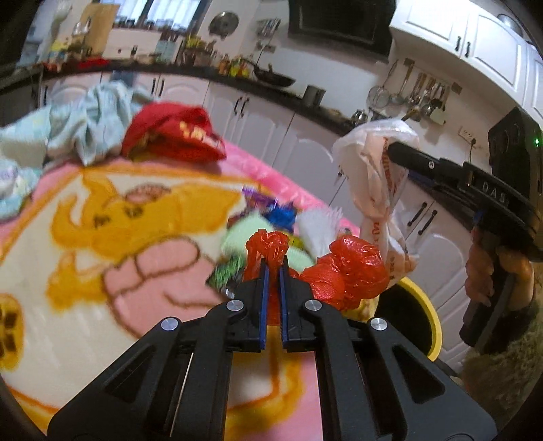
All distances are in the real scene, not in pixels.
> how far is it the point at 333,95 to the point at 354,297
As the crow flies, the point at 333,95 to the point at 354,297 is 1557 millimetres.
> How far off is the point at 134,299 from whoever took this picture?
Relative to the camera, the point at 134,299 sits at a depth of 169 millimetres.
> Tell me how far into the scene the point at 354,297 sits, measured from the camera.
The point at 354,297 sits 141 millimetres from the camera.
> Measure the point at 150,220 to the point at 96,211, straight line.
Measured in 3D, the distance from the point at 150,220 to the point at 96,211 is 91 millimetres.
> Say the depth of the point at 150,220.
From where the picture was taken, the point at 150,220 is about 261 millimetres away.
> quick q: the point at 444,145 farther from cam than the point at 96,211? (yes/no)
yes
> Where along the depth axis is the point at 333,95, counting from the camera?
The point at 333,95 appears at a camera distance of 1313 millimetres.
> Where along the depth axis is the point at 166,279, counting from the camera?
The point at 166,279 appears at a camera distance of 206 millimetres.
